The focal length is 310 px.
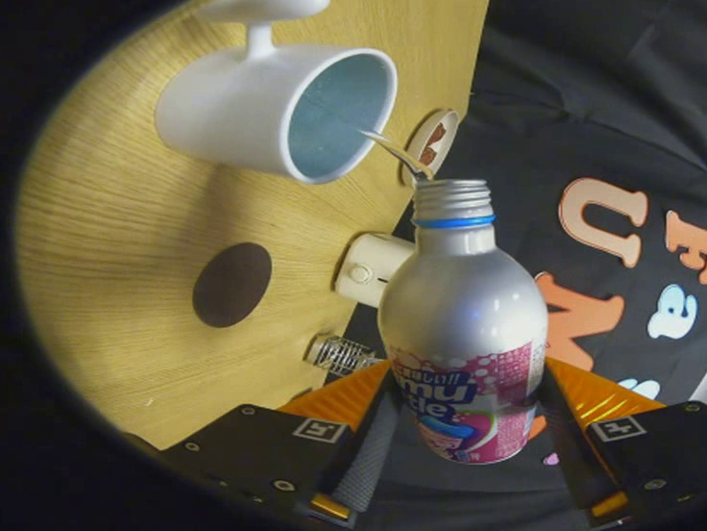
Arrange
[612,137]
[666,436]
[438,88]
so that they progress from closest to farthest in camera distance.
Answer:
[666,436] → [438,88] → [612,137]

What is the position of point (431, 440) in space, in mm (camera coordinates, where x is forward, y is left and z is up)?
(125, -29, -95)

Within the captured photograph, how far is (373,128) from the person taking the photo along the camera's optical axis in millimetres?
140

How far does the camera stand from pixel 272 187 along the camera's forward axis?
0.796ft

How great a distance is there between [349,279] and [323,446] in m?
0.40

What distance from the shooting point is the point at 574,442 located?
6.3 centimetres

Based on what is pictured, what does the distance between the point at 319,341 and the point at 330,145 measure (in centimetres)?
44.3

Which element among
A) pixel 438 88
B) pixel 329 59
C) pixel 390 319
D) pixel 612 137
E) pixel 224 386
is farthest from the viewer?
pixel 612 137

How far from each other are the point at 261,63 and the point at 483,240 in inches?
4.23

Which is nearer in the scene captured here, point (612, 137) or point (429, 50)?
point (429, 50)

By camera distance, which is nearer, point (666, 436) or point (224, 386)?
point (666, 436)

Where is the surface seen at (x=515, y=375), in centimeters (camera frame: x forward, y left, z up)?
(9.5, -5.4, -4.7)

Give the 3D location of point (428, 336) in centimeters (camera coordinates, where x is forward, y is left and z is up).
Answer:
(9.8, -2.3, -2.6)

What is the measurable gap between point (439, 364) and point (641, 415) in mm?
71

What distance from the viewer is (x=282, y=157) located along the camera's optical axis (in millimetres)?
94

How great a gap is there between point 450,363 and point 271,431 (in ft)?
0.21

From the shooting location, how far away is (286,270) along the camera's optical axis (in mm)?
341

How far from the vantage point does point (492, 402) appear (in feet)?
0.32

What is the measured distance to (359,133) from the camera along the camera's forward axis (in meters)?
0.14

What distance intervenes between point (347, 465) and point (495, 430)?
72 millimetres

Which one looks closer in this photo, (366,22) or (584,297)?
(366,22)

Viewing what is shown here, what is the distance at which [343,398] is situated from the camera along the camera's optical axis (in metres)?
0.11

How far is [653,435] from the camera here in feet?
0.14
